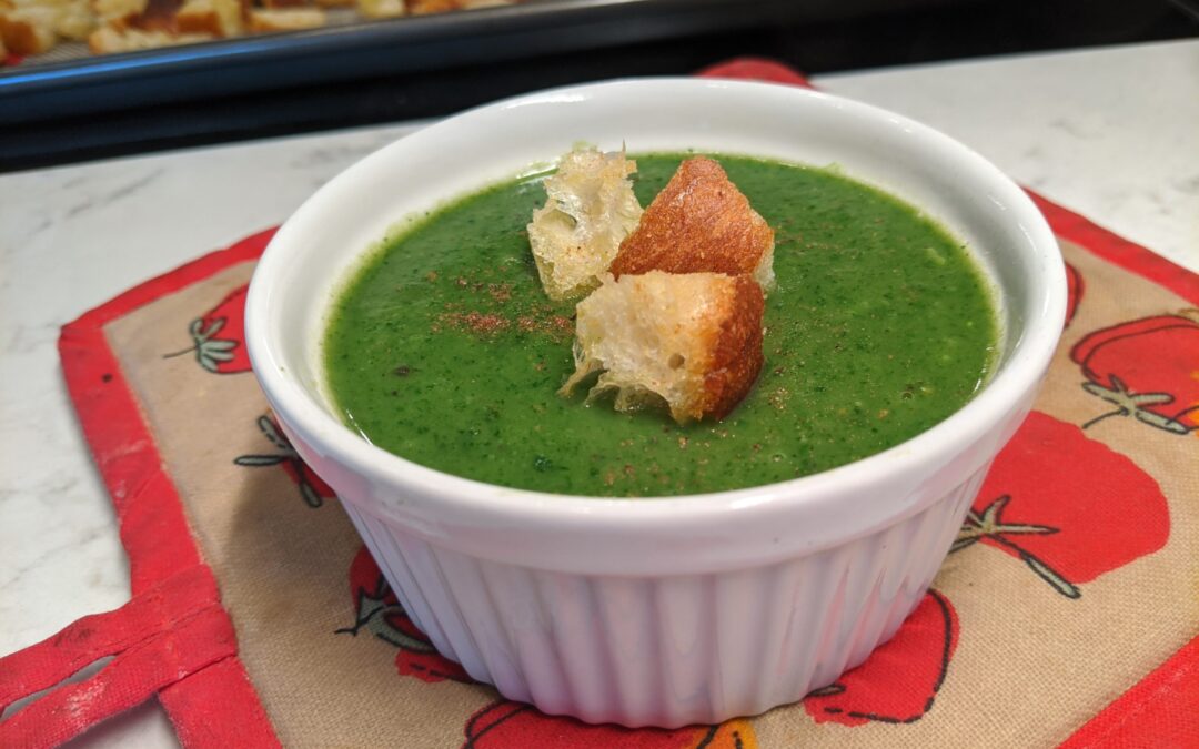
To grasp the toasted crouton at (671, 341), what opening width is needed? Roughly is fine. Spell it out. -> two centimetres
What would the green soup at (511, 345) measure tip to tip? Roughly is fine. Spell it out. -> nine centimetres
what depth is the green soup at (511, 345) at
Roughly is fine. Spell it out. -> twenty centimetres
